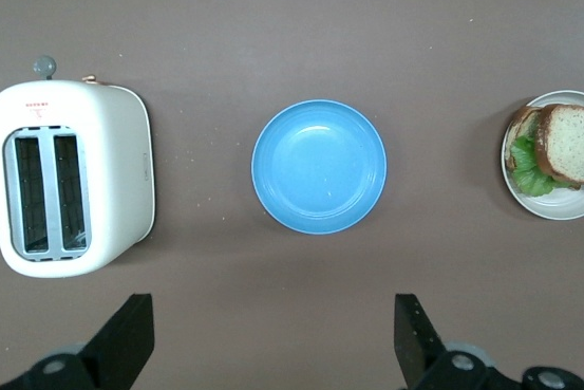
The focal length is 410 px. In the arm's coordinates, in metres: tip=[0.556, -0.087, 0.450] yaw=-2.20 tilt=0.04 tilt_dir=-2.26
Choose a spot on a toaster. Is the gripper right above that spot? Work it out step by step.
Toaster: pixel (71, 147)
Going straight down, the gripper lands at: (284, 161)
Error right in the picture ≈ -0.246 m
Error up in the picture ≈ 0.040 m
Picture right, in the arm's axes = (cos(yaw), sin(yaw)) = (cos(-2.20), sin(-2.20)) = (-0.589, -0.808)
Picture up, in the arm's axes = (-sin(yaw), cos(yaw)) = (0.808, -0.589)
Move = error right · picture right + error up · picture up = -0.246 · (-0.589, -0.808) + 0.040 · (0.808, -0.589) = (0.177, 0.175) m
New position = tip + move = (0.556, -0.087) + (0.177, 0.175) = (0.733, 0.088) m
Distance to move = √(0.177² + 0.175²) = 0.249 m
Lined up (within 0.02 m)? 0.249 ≥ 0.02, so no
